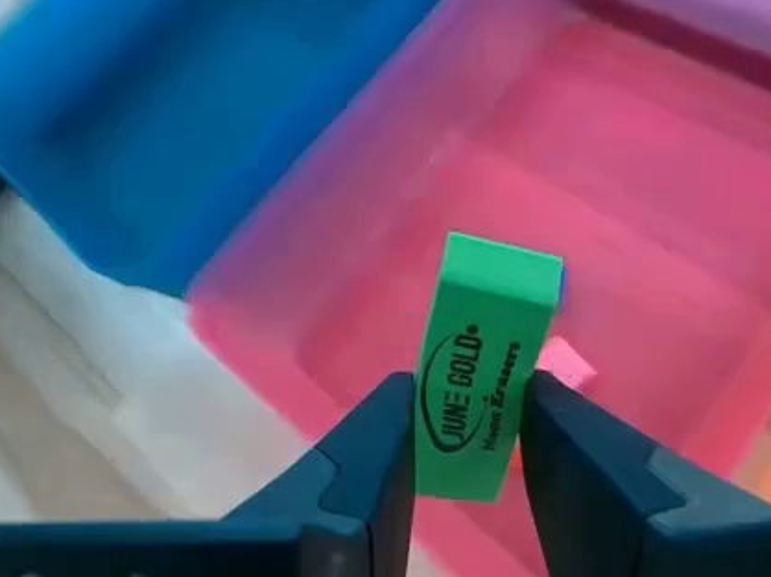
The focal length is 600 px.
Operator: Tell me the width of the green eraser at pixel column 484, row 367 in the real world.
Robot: approx. 1.7 centimeters
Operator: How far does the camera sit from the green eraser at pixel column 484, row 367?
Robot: approx. 9.5 centimeters
